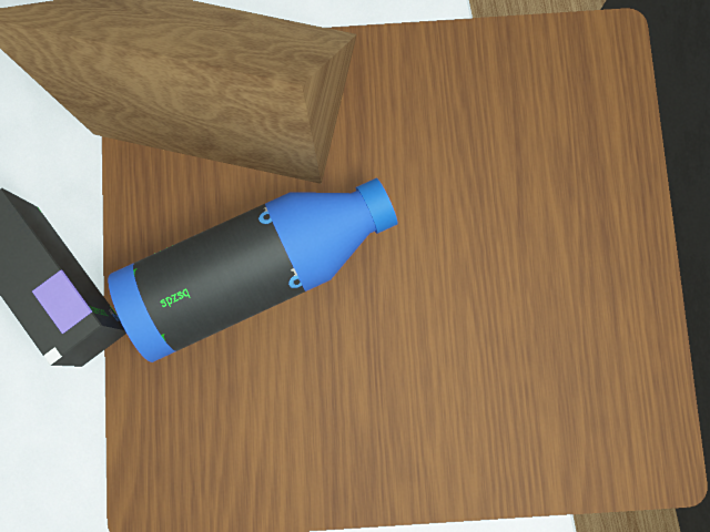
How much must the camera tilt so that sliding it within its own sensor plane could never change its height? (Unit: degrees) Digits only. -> 9
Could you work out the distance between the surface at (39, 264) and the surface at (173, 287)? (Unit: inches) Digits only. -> 3.1
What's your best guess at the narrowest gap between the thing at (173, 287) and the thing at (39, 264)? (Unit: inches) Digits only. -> 0.5
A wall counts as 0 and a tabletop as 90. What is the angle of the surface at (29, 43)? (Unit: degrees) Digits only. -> 0
